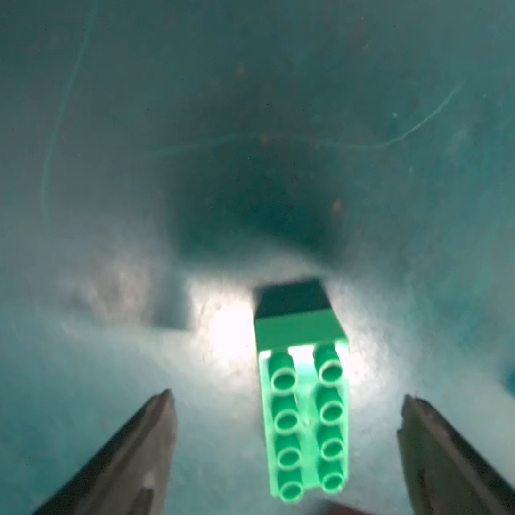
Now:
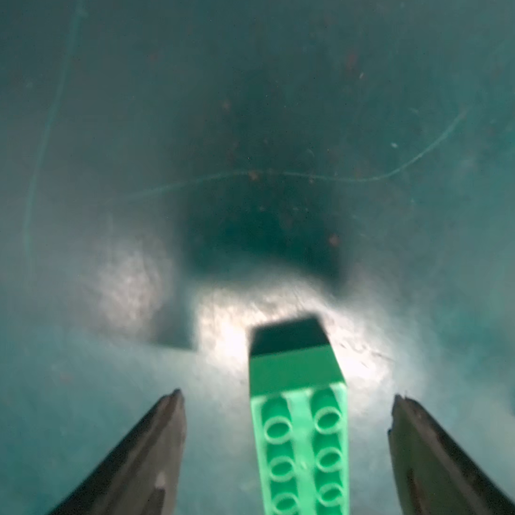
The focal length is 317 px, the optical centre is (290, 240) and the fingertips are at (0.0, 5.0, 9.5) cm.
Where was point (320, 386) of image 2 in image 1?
[323, 342]
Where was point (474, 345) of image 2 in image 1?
[466, 313]
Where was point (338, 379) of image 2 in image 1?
[341, 336]
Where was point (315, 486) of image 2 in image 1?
[318, 443]
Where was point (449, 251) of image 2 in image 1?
[444, 220]
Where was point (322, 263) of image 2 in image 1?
[326, 228]
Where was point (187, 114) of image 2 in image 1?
[202, 78]
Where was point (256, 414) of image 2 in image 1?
[263, 368]
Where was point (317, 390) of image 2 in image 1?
[321, 345]
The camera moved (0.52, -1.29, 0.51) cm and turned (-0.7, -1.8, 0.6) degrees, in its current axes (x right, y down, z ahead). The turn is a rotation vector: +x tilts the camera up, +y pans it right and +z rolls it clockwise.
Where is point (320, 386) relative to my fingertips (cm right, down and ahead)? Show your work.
Same point in image 1: (323, 342)
Lens distortion: small
With the camera's turn undone = (323, 342) rotated by (0.7, 1.8, -0.6) degrees = (334, 338)
Parallax in y = 338 - 386 = -48 px
Pixels from centre = 338 - 240 = 98 px
Depth = (focal length * move down - pixels from centre * move ahead) / parallax = (317 * (-1.29) - 98 * 0.51) / (-48) = (-408.93 - 49.98) / (-48) = -458.91 / (-48) = 9.6 cm
Right of the camera ≈ 0.9 cm
Down from the camera ≈ 4.1 cm
From the fingertips = (right, down, depth) - fingertips = (0.9, 4.1, 9.6) - (0.0, 5.0, 9.5) = (0.9, -0.9, 0.1) cm
Between the fingers? yes
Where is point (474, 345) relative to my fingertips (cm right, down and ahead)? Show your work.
Same point in image 1: (466, 313)
Lens distortion: small
With the camera's turn undone = (466, 313) rotated by (0.7, 1.8, -0.6) degrees = (480, 308)
Parallax in y = 308 - 345 = -37 px
Pixels from centre = 308 - 240 = 68 px
Depth = (focal length * move down - pixels from centre * move ahead) / parallax = (317 * (-1.29) - 68 * 0.51) / (-37) = (-408.93 - 34.68) / (-37) = -443.61 / (-37) = 12.0 cm
Right of the camera ≈ 7.0 cm
Down from the camera ≈ 3.7 cm
From the fingertips = (right, down, depth) - fingertips = (7.0, 3.7, 12.0) - (0.0, 5.0, 9.5) = (7.0, -1.3, 2.5) cm
Between the fingers? no
